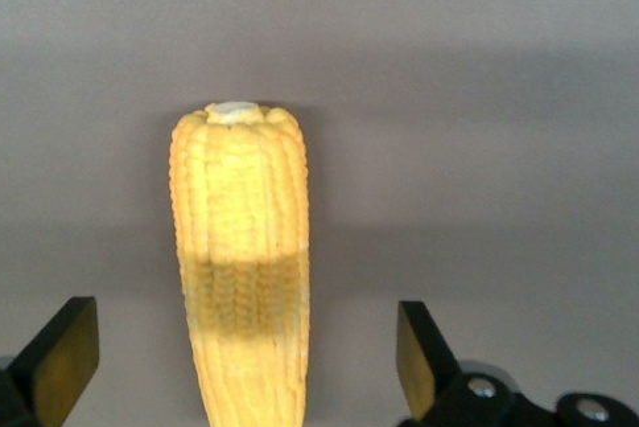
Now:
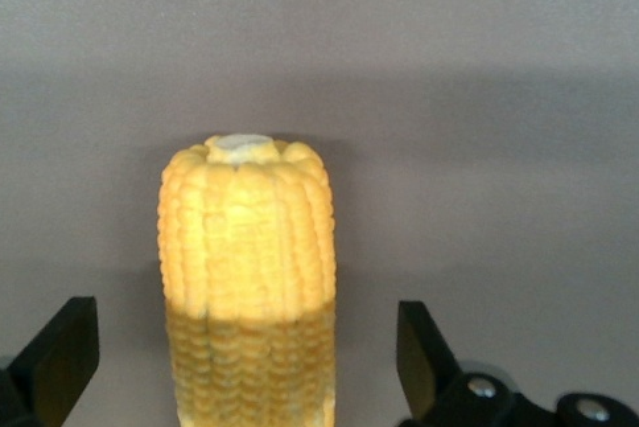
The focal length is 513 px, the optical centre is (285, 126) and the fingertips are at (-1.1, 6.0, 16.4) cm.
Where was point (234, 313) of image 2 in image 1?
[229, 238]
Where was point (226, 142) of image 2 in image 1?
[221, 107]
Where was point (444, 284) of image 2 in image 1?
[419, 234]
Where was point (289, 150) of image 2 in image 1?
[271, 113]
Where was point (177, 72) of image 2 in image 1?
[181, 51]
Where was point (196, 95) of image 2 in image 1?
[196, 71]
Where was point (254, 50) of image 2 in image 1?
[245, 33]
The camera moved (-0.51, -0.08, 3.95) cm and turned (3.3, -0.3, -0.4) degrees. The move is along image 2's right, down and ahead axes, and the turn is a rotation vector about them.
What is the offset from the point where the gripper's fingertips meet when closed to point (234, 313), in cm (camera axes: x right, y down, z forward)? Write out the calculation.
In image 1: (229, 238)
Lens distortion: small
Without the rotation = (229, 238) rotated by (-3.3, 0.3, 0.4) degrees = (230, 269)
Shift in y = 269 - 313 = -44 px
Pixels from centre = 269 - 126 = 143 px
Depth = (focal length * move down - pixels from centre * move ahead) / shift = (513 * (-0.08) - 143 * 3.95) / (-44) = (-41.04 - 564.85) / (-44) = -605.89 / (-44) = 13.8 cm
Right of the camera = (x - centre x) * depth / focal length = (234 - 285) * 13.8 / 513 = -1.4 cm
Down from the camera = (y - centre y) * depth / focal length = (313 - 126) * 13.8 / 513 = 5.0 cm
From the fingertips = (right, down, depth) - fingertips = (-1.4, 5.0, 13.8) - (-1.1, 6.0, 16.4) = (-0.3, -1.0, -2.6) cm
Would the fingertips close on that exact spot? maybe
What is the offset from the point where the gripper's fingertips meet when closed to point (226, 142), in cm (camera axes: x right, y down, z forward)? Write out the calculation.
In image 1: (221, 107)
Lens distortion: small
Without the rotation = (221, 107) rotated by (-3.3, 0.3, 0.4) degrees = (224, 136)
Shift in y = 136 - 142 = -6 px, too small to triangulate
Depth ~ 14.4 cm
Right of the camera = (x - centre x) * depth / focal length = (226 - 285) * 14.4 / 513 = -1.7 cm
Down from the camera = (y - centre y) * depth / focal length = (142 - 126) * 14.4 / 513 = 0.4 cm
From the fingertips = (right, down, depth) - fingertips = (-1.7, 0.4, 14.4) - (-1.1, 6.0, 16.4) = (-0.6, -5.6, -2.0) cm
Would the fingertips close on that exact spot? no
